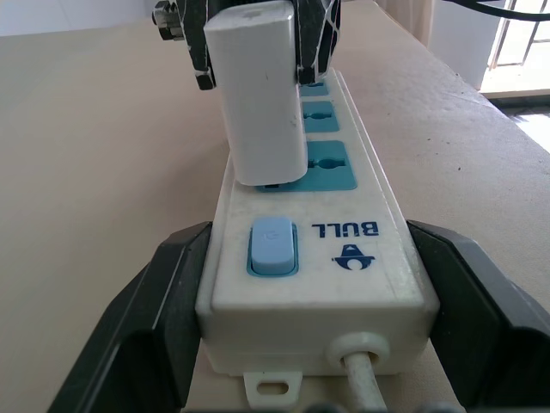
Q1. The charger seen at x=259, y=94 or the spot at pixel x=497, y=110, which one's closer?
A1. the charger seen at x=259, y=94

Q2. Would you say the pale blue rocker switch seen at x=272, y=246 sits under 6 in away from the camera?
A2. yes

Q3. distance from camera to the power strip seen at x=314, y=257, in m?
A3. ~0.086 m

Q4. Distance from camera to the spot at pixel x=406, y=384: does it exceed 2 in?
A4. yes

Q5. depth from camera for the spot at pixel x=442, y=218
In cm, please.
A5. ~14.4 cm

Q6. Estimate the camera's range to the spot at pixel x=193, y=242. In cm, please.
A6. ~8.8 cm

